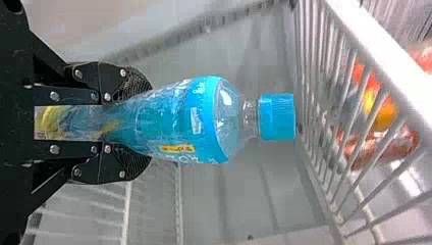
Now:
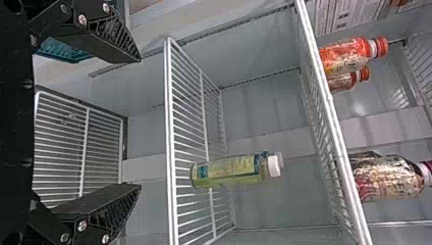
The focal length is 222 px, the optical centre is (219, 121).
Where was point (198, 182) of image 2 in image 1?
out of view
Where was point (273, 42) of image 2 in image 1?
[254, 79]
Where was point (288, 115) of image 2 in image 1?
[289, 202]
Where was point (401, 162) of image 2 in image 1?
out of view
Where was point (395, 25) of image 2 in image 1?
out of view
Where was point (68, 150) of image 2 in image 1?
out of view
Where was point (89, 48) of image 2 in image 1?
moved
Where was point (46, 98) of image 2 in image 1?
out of view
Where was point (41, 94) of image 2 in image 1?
out of view
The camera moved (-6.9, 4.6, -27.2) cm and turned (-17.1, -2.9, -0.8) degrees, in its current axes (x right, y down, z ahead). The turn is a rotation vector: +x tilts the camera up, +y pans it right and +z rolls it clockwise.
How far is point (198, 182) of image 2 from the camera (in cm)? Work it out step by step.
Same point in image 1: out of view, so can't triangulate
Depth ≈ 46.6 cm
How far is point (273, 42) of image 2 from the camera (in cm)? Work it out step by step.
Same point in image 1: (254, 79)
Lens distortion: small
Corrected for the turn = (254, 79) rotated by (17.1, 2.9, 0.8) degrees = (271, 4)
Parallax in y = 4 − 42 = -38 px
Pixels from centre = 4 − 121 = -117 px
Depth = (focal length × move down − pixels from centre × move ahead) / parallax = (222 × 4.6 − (-117) × (-27.2)) / (-38) = (1021.2 − 3182.4) / (-38) = -2161.2 / (-38) = 56.9 cm
